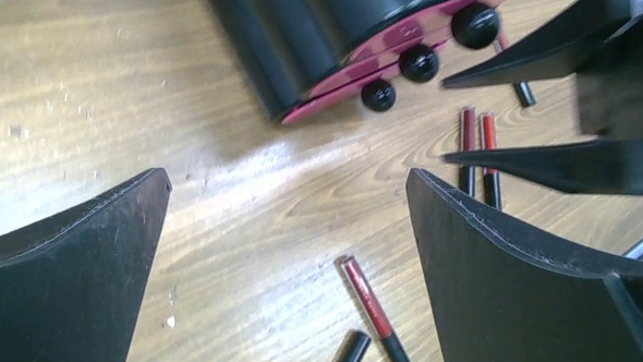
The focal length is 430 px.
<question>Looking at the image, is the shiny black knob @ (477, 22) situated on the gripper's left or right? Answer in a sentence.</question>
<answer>Measured against the claw, the shiny black knob @ (477, 22) lies right.</answer>
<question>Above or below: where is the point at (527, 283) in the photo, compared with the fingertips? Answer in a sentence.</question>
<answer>In the photo, the point at (527, 283) is below the fingertips.</answer>
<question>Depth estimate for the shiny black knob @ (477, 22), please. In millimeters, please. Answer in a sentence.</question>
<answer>The shiny black knob @ (477, 22) appears at a camera distance of 254 mm.</answer>
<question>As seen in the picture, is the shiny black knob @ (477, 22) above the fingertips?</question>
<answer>Yes.</answer>
